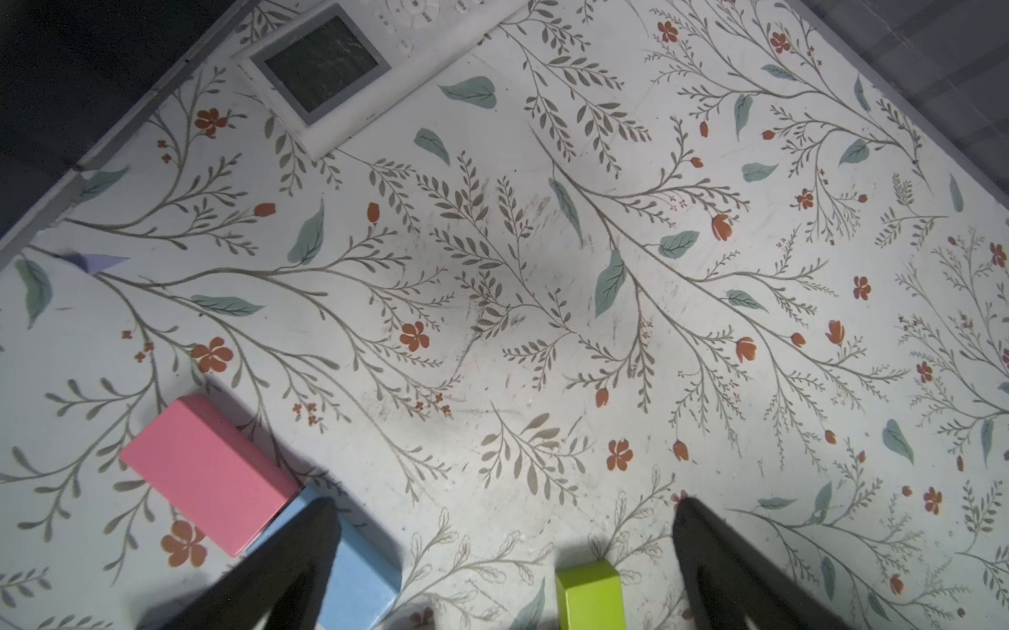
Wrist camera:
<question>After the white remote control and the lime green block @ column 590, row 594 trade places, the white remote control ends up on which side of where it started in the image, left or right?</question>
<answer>right</answer>
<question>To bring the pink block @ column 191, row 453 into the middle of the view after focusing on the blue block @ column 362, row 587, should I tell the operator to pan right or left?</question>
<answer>left</answer>
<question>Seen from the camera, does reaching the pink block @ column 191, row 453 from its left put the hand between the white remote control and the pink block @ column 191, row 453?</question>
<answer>no</answer>
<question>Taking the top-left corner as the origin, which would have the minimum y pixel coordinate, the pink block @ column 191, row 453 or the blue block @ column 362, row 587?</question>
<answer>the pink block</answer>
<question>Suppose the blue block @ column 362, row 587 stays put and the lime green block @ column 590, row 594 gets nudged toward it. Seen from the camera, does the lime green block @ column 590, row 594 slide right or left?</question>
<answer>left</answer>
